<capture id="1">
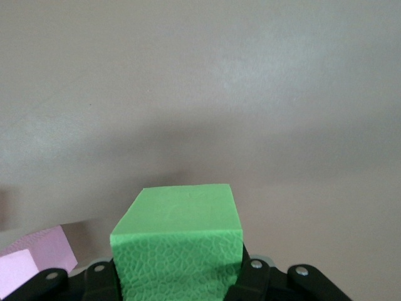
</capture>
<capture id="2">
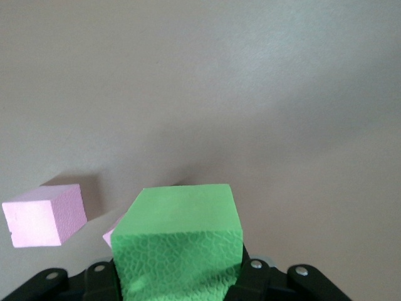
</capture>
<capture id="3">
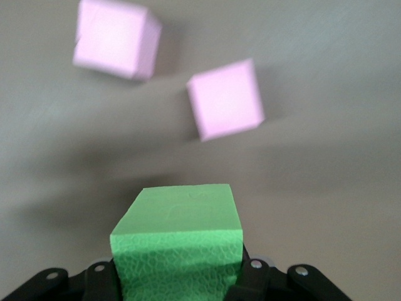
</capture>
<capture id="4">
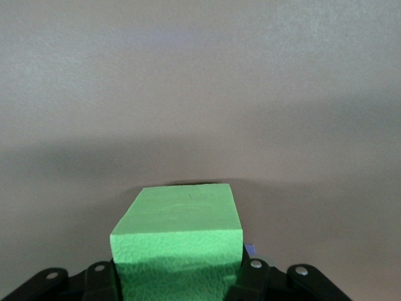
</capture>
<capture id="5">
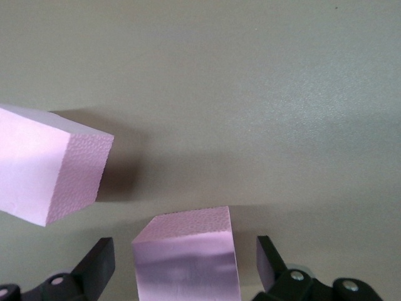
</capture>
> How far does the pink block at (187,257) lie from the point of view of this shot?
Around 14.2 cm.
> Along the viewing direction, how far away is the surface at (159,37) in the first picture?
Around 27.7 cm.
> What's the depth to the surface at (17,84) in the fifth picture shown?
Around 20.4 cm.
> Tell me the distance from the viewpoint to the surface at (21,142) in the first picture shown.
Around 30.9 cm.
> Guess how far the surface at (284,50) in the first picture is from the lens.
Around 27.4 cm.
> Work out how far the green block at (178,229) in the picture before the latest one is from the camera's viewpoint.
Around 11.3 cm.
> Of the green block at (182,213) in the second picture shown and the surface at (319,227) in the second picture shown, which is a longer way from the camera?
The surface at (319,227) in the second picture shown.
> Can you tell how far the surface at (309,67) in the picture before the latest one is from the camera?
Around 16.6 cm.
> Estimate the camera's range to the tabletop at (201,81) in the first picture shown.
Around 28.5 cm.
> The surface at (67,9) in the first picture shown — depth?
Around 27.6 cm.
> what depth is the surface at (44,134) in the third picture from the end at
Around 32.6 cm.
